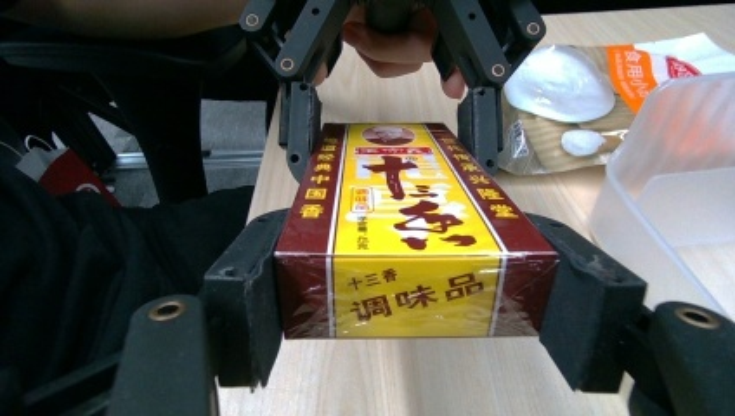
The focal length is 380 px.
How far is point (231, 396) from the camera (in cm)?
18.3
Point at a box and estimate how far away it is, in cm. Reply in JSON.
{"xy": [415, 255], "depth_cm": 7.2}
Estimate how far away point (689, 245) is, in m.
0.23
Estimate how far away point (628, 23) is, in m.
0.45
